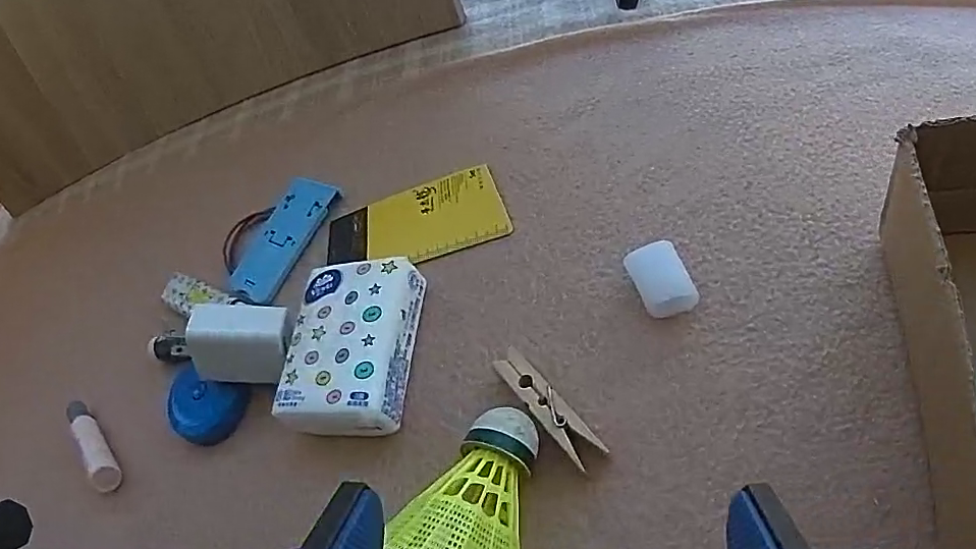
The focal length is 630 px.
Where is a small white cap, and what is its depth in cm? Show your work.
Position in the image: (659, 281)
Edges: (643, 245), (679, 315)
Size in the image = sqrt((679 - 643)^2 + (315 - 245)^2) = 79 px
Real size ≈ 3.2 cm
Distance from the camera = focal length * real size / size in the image = 630 * 3.2 / 79 = 25.5 cm
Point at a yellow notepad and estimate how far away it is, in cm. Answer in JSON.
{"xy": [438, 220], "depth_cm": 30.4}
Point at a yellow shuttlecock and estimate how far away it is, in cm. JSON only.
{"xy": [471, 531], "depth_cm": 18.7}
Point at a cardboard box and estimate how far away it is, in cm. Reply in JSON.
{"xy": [917, 276], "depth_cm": 19.0}
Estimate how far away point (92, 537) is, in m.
0.271
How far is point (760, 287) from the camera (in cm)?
24.5
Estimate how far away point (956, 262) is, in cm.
21.9
